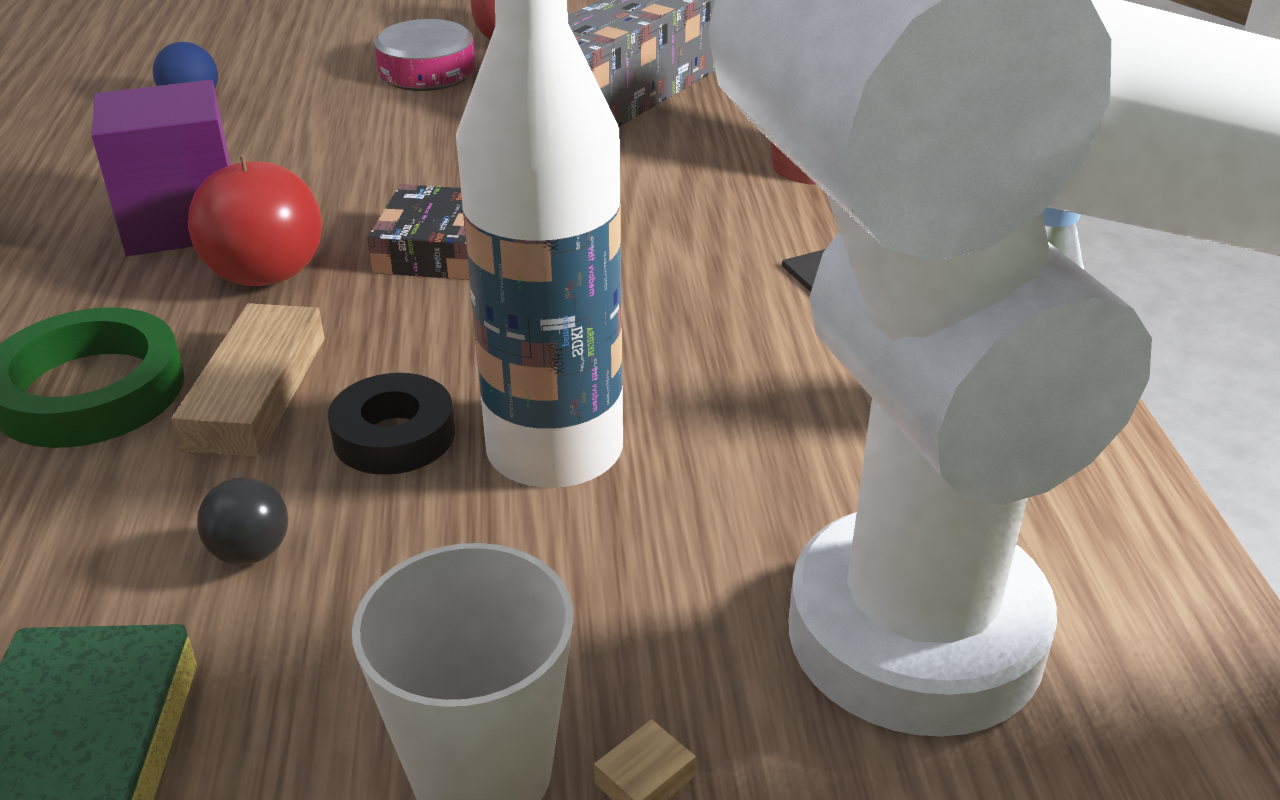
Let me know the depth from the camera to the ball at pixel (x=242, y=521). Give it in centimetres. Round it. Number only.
60
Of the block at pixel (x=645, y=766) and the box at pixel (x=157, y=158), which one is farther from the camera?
box
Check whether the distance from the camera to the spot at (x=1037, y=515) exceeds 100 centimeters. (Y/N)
N
